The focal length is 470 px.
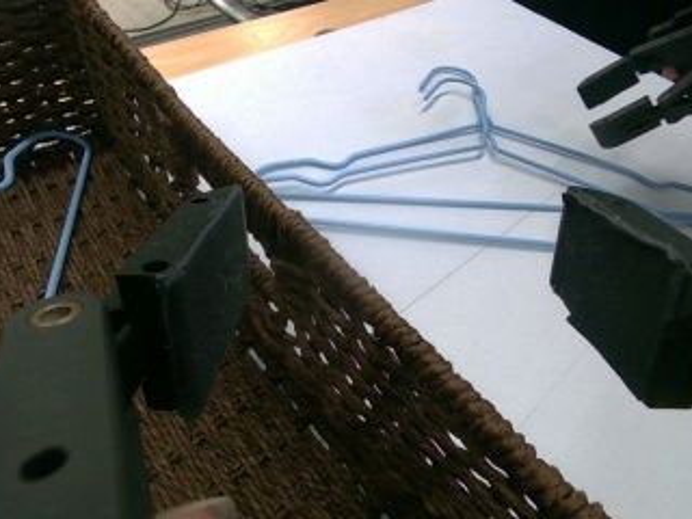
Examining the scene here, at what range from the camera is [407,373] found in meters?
0.145

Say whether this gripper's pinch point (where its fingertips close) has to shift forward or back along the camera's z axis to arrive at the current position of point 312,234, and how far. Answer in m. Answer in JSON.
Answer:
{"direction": "forward", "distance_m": 0.060}

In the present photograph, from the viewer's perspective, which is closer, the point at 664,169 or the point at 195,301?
the point at 195,301

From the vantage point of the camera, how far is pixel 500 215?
0.347 metres

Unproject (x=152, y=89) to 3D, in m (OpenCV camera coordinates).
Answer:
(-0.089, -0.079, 0.222)

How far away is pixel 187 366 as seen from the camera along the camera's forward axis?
0.271 feet

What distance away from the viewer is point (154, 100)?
0.223 m

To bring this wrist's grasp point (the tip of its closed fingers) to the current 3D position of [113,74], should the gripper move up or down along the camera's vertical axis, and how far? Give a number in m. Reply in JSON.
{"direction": "up", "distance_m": 0.097}

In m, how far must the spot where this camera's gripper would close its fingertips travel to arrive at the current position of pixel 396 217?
0.231

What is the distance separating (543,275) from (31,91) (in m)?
0.353

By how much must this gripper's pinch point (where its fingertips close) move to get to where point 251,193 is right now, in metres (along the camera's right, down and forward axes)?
(-0.047, -0.021, 0.076)

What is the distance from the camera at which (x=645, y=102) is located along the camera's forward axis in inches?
11.62

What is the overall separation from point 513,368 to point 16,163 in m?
0.342

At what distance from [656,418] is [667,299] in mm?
229

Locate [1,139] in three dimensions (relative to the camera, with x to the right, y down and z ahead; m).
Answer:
(-0.222, -0.077, 0.313)

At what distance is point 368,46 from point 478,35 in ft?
0.457

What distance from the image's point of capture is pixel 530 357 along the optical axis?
0.889 ft

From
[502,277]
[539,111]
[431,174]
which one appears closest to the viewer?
[502,277]

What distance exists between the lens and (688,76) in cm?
28.5

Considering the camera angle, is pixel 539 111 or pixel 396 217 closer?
pixel 396 217

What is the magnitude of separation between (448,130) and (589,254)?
33.1cm

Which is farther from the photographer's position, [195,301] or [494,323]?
[494,323]

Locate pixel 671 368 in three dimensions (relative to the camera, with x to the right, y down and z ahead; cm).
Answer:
(5.7, 1.9, 7.9)

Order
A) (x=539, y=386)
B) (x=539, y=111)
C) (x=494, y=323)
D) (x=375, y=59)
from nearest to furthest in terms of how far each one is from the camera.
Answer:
(x=539, y=386) < (x=494, y=323) < (x=539, y=111) < (x=375, y=59)

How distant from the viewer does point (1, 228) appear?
0.293 metres

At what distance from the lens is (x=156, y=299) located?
3.01 inches

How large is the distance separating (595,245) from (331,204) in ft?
0.834
